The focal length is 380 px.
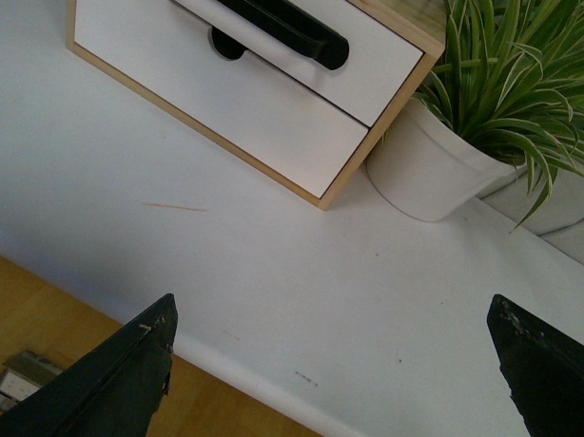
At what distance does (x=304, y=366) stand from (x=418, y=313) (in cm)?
15.9

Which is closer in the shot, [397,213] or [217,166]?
[217,166]

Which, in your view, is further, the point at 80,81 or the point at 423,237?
the point at 423,237

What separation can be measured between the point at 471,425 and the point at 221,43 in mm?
419

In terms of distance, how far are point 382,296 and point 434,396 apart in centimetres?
10.2

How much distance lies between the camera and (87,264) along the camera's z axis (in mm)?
279

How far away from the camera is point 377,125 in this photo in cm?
35.3

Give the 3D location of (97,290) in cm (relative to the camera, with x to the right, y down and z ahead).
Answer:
(-13.9, 5.1, 27.0)

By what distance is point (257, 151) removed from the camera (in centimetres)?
42.1

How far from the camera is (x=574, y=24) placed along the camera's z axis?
35.7cm

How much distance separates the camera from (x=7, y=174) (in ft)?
0.984

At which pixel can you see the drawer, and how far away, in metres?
[366,66], 0.324 metres

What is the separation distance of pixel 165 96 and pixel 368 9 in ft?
0.778

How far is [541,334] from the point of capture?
0.081m

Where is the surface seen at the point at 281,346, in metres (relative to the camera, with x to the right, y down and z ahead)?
(-0.009, 0.102, 0.302)

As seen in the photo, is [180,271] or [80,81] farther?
[80,81]

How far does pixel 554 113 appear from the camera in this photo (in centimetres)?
40.8

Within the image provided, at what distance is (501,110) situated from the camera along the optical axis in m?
0.412
